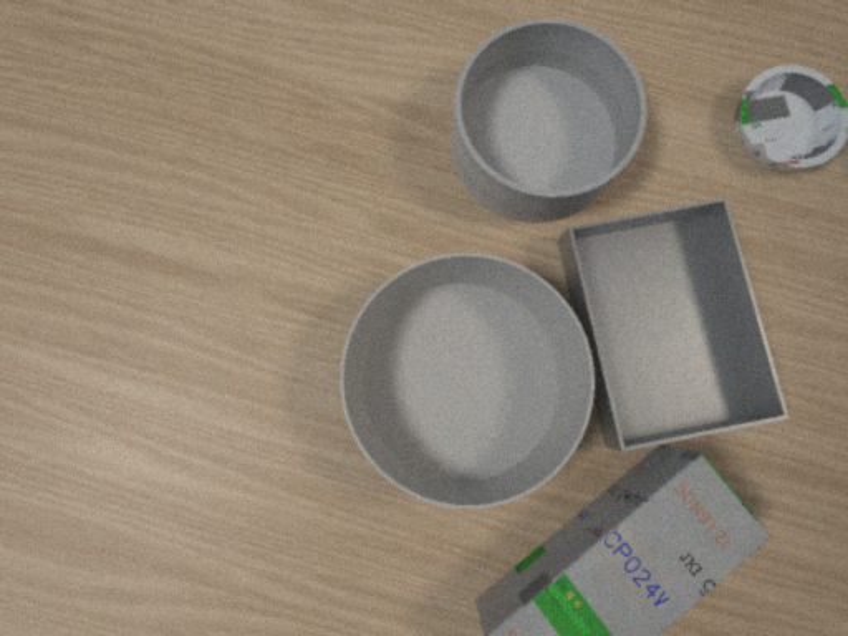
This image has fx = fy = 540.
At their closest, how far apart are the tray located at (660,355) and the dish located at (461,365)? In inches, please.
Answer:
0.4
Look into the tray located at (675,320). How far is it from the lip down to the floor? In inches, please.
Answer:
0.9
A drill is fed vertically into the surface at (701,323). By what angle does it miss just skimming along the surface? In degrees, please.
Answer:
90
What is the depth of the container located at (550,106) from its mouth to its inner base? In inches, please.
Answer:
1.5
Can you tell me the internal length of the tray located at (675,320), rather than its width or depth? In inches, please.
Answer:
4.5
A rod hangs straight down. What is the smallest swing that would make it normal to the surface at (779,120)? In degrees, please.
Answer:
0
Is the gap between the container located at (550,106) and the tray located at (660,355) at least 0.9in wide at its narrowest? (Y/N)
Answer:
N
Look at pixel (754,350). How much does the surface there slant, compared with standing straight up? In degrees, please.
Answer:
0
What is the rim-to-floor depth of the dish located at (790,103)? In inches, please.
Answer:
0.5
